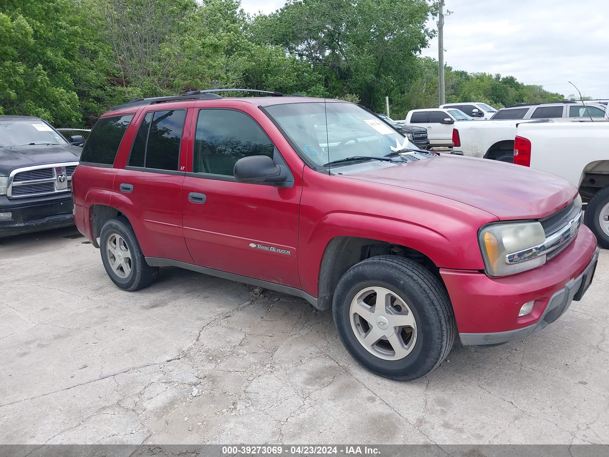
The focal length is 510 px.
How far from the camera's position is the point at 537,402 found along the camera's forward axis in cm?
298

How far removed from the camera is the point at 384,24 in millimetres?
29969

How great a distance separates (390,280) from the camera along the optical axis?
10.1 feet

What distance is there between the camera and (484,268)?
2824 millimetres

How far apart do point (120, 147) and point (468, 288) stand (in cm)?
361

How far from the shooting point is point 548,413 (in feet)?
9.43

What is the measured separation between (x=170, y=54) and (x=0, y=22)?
16.0ft

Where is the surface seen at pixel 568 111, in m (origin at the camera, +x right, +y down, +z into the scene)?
(7.04, -3.11, 13.59)

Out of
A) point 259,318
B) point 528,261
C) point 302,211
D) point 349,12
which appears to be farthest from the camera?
point 349,12

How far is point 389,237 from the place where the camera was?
307 centimetres

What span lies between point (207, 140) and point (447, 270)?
227 centimetres

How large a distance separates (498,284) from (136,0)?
49.5 feet

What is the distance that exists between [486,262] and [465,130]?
6.60 meters

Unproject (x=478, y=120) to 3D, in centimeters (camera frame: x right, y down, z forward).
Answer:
(330, -205, 970)

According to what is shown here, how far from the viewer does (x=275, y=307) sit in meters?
4.61

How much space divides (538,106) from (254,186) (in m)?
12.6

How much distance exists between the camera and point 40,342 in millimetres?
4105

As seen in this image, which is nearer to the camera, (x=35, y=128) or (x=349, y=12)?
(x=35, y=128)

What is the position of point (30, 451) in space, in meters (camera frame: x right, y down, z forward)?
(-1.49, 1.22, 2.78)

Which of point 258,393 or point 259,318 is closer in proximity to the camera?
point 258,393

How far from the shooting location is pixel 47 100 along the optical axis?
1245 cm

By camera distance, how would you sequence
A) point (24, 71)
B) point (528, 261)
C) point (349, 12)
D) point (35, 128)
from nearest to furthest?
point (528, 261), point (35, 128), point (24, 71), point (349, 12)

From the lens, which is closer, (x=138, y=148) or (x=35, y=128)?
(x=138, y=148)
